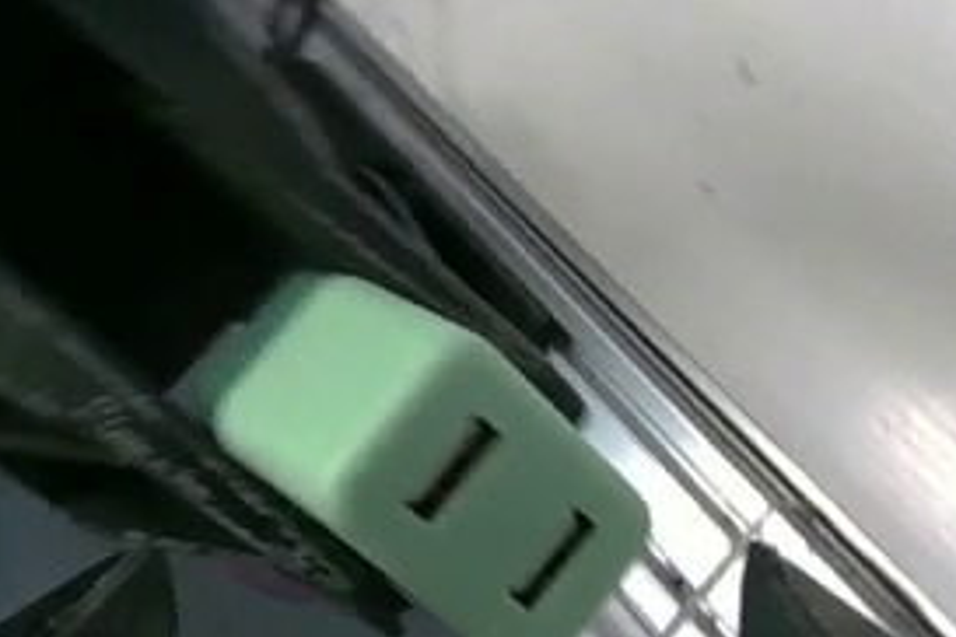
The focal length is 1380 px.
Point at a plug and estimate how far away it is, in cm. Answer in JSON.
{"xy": [386, 418], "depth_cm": 14.5}
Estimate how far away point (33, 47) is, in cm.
17.6
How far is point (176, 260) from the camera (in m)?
0.18
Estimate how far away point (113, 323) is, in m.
0.18
